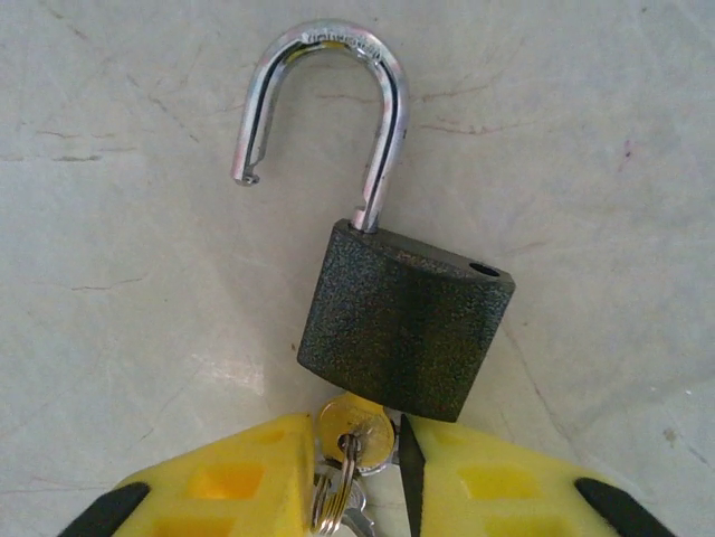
I'd like the distance from the camera to the surface at (566, 380). [cm]

8.7 cm

Report the depth value at the surface at (466, 367). [cm]

7.6 cm

how far is the surface at (213, 316) from the surface at (566, 380) in real life
[cm]

7.3 cm

What is the depth value of the surface at (181, 253), in cm?

8.9 cm

